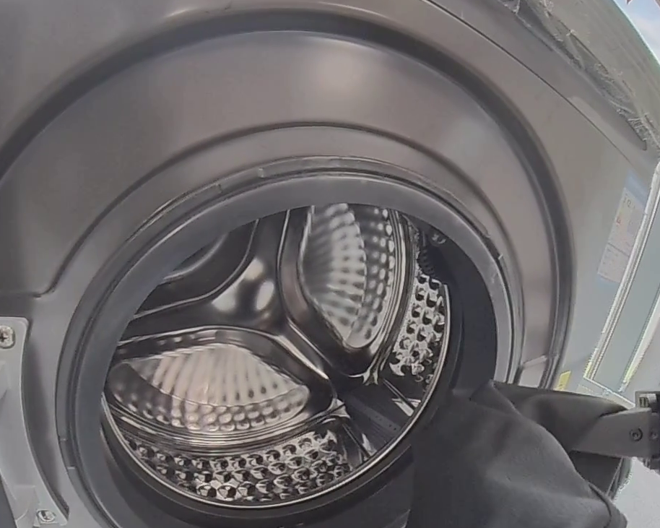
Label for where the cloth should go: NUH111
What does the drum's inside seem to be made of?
It seems to be made of shiny metal.

Could you estimate how far point (347, 102) is from the camera? Use inches. Leave out the unit.
7.3

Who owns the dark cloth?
I can't tell from the photo who owns it.

I'd like the distance from the camera to the single steel drum at (255, 388). Use inches. Leave out the unit.
21.0

How far off is point (198, 74) from whoever took this picture? Use inches. Leave out the unit.
6.1

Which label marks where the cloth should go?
The cloth should go to the place labelled NUH111.

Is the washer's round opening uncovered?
Yes, it is.

